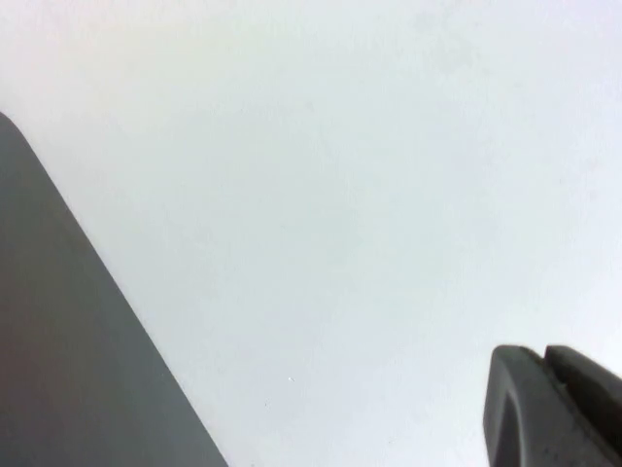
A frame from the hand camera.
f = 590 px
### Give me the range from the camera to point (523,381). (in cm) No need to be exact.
approximately 10 cm

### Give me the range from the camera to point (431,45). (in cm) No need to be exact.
approximately 31 cm

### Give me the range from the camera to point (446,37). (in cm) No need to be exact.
approximately 31 cm

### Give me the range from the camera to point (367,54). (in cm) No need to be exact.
approximately 31 cm

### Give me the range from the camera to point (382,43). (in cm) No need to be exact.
approximately 31 cm

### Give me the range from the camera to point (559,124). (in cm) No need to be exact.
approximately 31 cm

